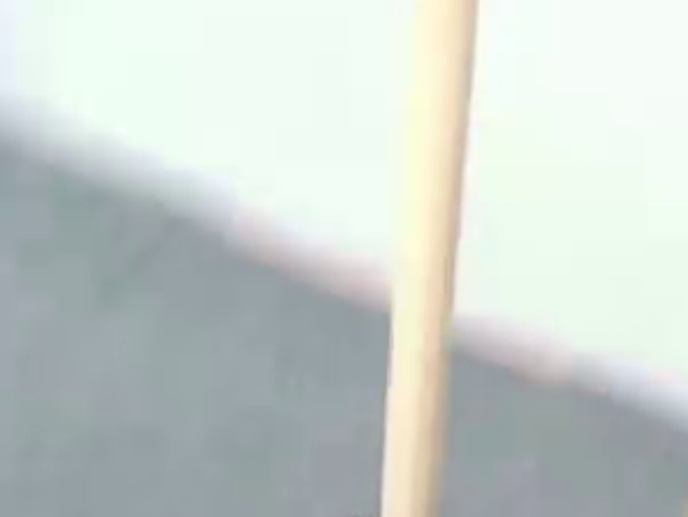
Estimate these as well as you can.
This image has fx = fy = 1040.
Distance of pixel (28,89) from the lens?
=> 58.5 cm.
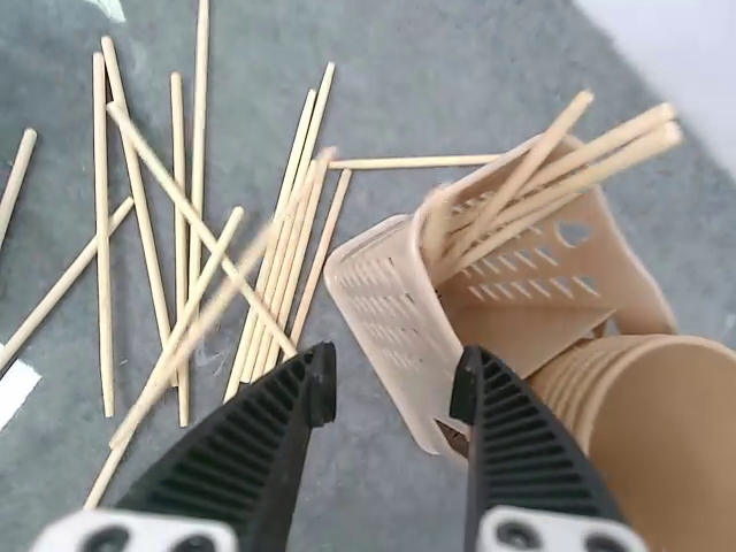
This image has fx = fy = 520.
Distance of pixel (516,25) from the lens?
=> 36.6 cm.
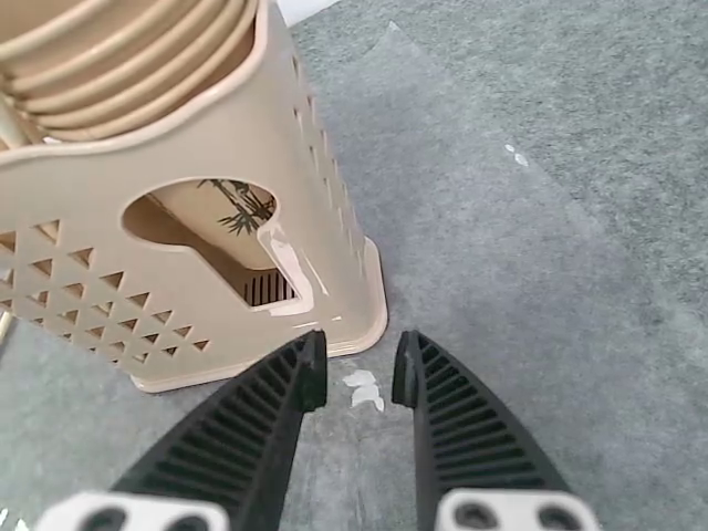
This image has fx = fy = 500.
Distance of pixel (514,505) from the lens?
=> 7.6 cm.
